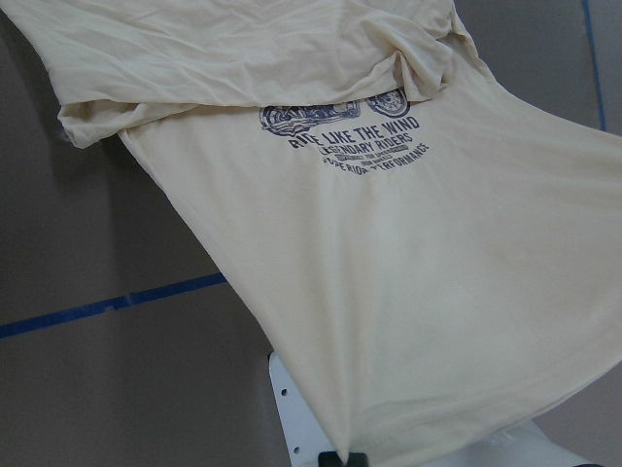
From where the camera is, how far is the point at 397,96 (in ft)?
1.551

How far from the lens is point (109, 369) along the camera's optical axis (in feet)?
1.230

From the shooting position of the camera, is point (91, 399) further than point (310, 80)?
No

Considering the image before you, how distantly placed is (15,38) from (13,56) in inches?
0.59

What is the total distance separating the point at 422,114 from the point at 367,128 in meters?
0.072

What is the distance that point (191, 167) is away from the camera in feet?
1.138

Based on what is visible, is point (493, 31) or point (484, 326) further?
point (493, 31)

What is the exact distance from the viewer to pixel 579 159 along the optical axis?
42.9 centimetres

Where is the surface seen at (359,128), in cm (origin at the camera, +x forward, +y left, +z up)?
(43.3, -4.6, 10.3)

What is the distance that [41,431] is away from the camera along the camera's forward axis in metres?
0.357

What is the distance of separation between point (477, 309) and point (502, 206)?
0.428 ft

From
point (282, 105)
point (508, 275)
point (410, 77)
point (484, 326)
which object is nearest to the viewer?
point (484, 326)

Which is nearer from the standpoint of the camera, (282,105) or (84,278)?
(84,278)

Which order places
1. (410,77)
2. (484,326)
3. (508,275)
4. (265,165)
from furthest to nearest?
(410,77) > (265,165) > (508,275) > (484,326)

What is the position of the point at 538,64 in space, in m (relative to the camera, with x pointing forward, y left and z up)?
(0.571, -0.288, 0.217)

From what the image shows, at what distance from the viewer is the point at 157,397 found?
1.279 feet

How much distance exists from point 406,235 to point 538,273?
0.339 feet

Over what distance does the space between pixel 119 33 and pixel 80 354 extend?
267 mm

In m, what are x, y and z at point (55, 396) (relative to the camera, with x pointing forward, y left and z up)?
(0.360, 0.205, -0.128)

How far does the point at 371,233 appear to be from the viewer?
335 mm

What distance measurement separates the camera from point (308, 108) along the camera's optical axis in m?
0.431

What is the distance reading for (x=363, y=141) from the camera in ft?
1.390

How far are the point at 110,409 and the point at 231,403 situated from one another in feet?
0.335
